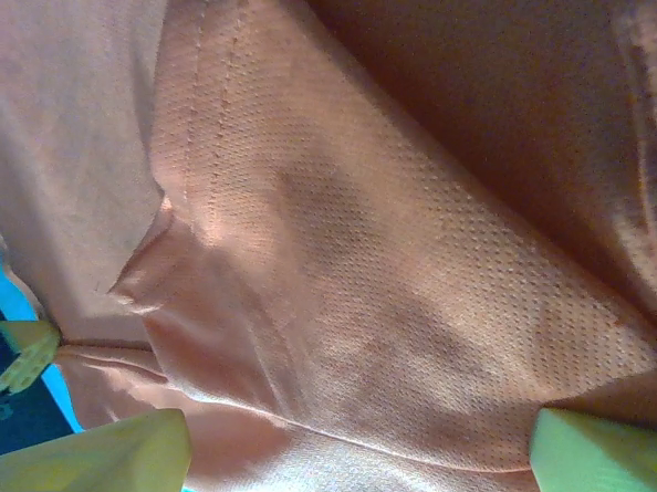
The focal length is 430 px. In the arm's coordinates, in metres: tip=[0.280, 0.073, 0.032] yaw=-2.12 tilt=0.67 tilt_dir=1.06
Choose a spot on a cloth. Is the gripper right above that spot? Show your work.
Cloth: pixel (388, 276)
Where the gripper would land: (405, 386)
Gap right in the picture ≈ -0.007 m
Gap up in the picture ≈ 0.027 m
Picture right, in the arm's axes = (cos(yaw), sin(yaw)) = (cos(-2.12), sin(-2.12)) = (-0.522, -0.853)
Picture up, in the arm's axes = (-sin(yaw), cos(yaw)) = (0.853, -0.522)
Move = gap right * picture right + gap up * picture up = -0.007 * (-0.522, -0.853) + 0.027 * (0.853, -0.522) = (0.027, -0.008) m
Goal = tip + move = (0.280, 0.073) + (0.027, -0.008) = (0.307, 0.065) m
Distance to move = sqrt(0.027^2 + (-0.008)^2) = 0.028 m
Lined up (within 0.02 m)? 0.028 >= 0.02, so no
